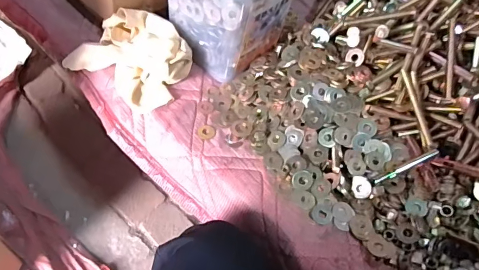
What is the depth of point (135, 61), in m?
0.54
